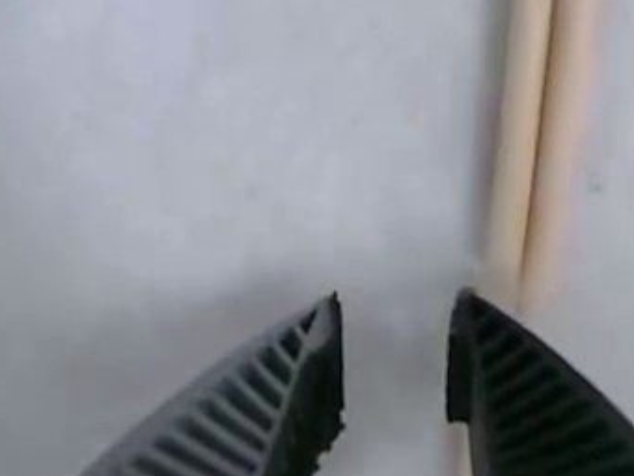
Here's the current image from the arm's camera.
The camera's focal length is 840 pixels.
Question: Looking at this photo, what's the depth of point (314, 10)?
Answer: Point (314, 10) sits about 14.1 cm away.

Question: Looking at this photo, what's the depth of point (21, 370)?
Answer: Point (21, 370) sits about 17.0 cm away.

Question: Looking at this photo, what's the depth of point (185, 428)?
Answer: Point (185, 428) sits about 10.4 cm away.

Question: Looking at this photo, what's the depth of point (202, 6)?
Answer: Point (202, 6) sits about 14.6 cm away.

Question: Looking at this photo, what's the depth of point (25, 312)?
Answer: Point (25, 312) sits about 16.7 cm away.

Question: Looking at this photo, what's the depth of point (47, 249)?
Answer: Point (47, 249) sits about 16.3 cm away.

